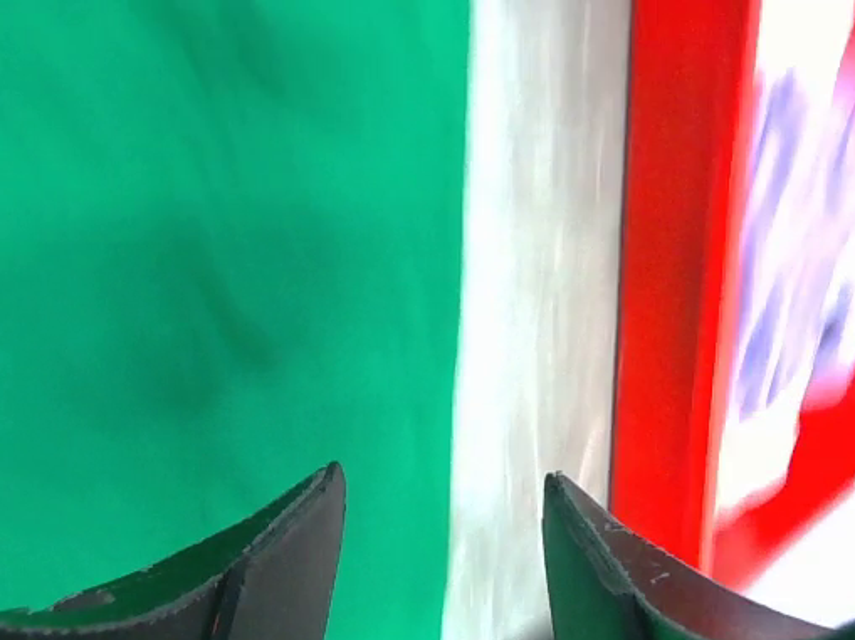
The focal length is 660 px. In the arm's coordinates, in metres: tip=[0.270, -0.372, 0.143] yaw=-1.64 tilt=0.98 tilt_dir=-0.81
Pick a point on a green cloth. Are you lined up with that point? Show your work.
Green cloth: at (199, 197)
Going straight down, the gripper lands at: (217, 403)
Error right in the image ≈ -0.005 m
Error up in the image ≈ 0.069 m
Image right, in the arm's axes = (cos(yaw), sin(yaw)) = (cos(-1.64), sin(-1.64)) = (-0.069, -0.998)
Image up, in the arm's axes = (-sin(yaw), cos(yaw)) = (0.998, -0.069)
Move = error right * image right + error up * image up = -0.005 * (-0.069, -0.998) + 0.069 * (0.998, -0.069) = (0.069, 0.000) m
Target = tip + move = (0.270, -0.372) + (0.069, 0.000) = (0.339, -0.372) m
Distance to move = sqrt(0.069^2 + 0.000^2) = 0.069 m
Lined up (within 0.02 m)? 0.069 >= 0.02, so no
